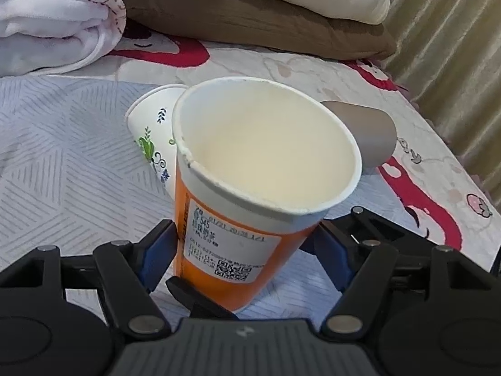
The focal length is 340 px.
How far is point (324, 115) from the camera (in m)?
0.15
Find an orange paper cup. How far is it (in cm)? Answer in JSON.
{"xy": [230, 196], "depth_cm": 10.7}
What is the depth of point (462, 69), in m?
0.90
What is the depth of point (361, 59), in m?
0.78
